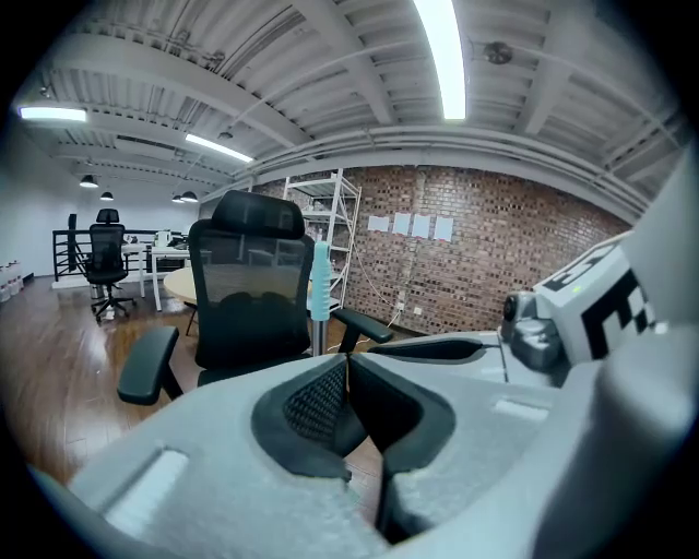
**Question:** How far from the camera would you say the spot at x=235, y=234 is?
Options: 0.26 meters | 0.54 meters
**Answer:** 0.54 meters

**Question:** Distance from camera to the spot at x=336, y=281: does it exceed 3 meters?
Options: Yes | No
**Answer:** No

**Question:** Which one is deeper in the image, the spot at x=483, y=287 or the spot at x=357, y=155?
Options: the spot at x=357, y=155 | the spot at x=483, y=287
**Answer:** the spot at x=357, y=155

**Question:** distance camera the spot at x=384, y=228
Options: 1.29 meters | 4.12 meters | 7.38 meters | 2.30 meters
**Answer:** 2.30 meters

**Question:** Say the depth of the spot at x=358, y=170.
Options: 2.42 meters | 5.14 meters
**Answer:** 2.42 meters

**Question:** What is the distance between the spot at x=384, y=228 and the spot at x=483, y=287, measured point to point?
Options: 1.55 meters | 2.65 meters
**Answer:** 1.55 meters

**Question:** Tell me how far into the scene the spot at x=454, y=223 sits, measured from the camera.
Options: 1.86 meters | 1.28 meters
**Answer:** 1.86 meters

